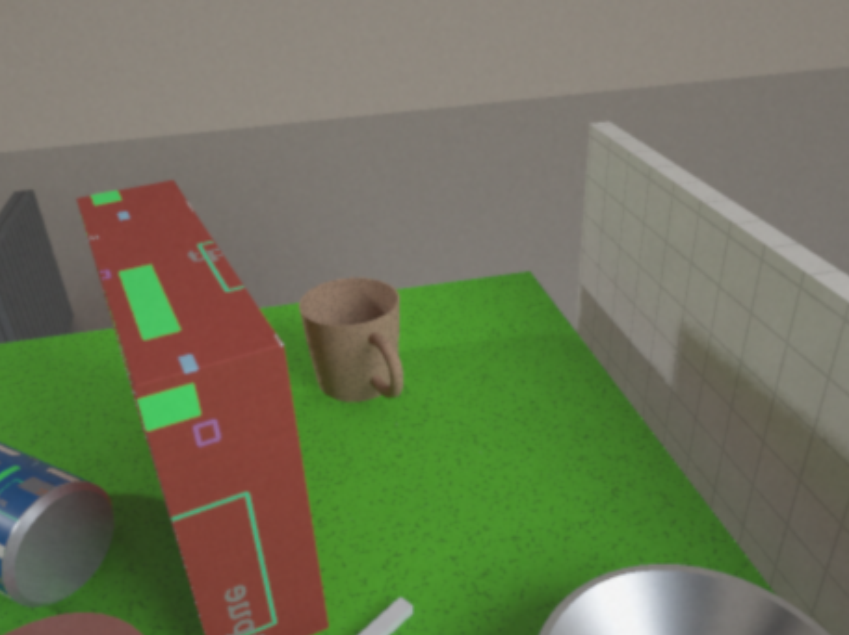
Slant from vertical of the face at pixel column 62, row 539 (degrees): 0
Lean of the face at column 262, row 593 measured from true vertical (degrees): 0
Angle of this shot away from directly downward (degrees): 60
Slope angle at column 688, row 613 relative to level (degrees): 40
